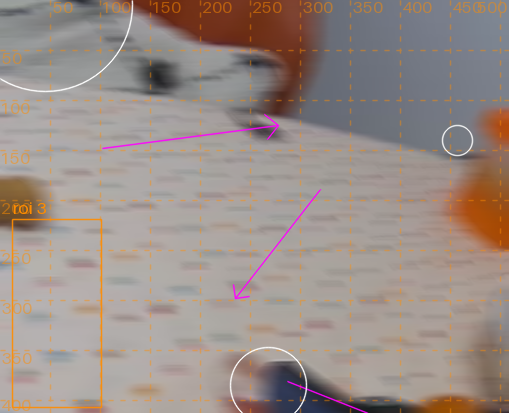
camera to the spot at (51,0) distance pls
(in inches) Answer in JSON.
{"answer_in": 29.3}
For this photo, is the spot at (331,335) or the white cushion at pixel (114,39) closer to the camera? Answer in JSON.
{"answer": "spot at (331,335)"}
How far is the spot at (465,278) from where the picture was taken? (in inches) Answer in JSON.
{"answer_in": 17.2}
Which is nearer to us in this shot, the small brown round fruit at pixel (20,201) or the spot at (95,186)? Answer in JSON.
{"answer": "small brown round fruit at pixel (20,201)"}
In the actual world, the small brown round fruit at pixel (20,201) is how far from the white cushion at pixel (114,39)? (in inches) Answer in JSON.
{"answer_in": 22.2}
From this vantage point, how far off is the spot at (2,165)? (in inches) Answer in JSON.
{"answer_in": 12.7}
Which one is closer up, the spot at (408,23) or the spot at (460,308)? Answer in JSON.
{"answer": "spot at (460,308)"}
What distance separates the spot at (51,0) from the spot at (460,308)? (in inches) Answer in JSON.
{"answer_in": 25.8}
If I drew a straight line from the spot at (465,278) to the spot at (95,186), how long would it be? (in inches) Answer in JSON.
{"answer_in": 11.4}
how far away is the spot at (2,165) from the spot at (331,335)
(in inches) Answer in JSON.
{"answer_in": 8.4}
